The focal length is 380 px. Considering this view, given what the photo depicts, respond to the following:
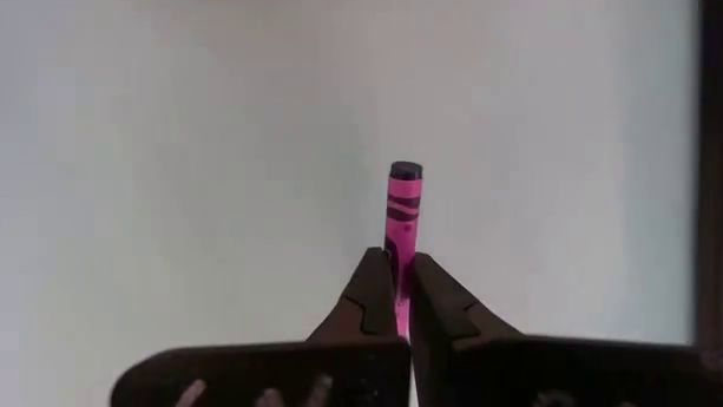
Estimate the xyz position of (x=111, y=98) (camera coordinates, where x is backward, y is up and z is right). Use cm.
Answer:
(-12.3, 3.4, -8.0)

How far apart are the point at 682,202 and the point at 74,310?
25.2 centimetres

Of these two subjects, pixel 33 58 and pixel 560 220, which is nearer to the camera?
pixel 33 58

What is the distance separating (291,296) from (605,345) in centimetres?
12.5

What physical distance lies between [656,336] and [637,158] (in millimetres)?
93

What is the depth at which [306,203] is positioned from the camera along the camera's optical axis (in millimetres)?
142

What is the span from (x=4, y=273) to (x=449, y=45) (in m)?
0.173

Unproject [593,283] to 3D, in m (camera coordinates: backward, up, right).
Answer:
(-0.171, -0.036, 0.105)

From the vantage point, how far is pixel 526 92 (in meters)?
0.144

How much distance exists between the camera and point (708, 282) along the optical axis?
17.6 centimetres

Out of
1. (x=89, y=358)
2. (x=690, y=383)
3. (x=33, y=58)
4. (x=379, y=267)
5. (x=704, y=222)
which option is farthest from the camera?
(x=704, y=222)

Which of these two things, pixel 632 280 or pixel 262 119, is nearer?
pixel 262 119

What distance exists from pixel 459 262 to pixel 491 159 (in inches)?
1.71

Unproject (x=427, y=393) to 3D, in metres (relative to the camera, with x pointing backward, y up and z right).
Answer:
(-0.076, -0.038, 0.013)

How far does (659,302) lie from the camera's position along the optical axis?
18.0 centimetres

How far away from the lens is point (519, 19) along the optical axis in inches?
5.40

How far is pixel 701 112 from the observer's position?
0.517 feet

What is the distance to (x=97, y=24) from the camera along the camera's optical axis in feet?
0.385

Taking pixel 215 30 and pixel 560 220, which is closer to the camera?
pixel 215 30

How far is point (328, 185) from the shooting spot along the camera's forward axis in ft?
0.463

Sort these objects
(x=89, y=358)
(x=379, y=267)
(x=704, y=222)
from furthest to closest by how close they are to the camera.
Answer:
(x=704, y=222)
(x=89, y=358)
(x=379, y=267)

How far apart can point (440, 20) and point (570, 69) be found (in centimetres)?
5.5

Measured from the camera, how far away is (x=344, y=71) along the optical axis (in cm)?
13.2
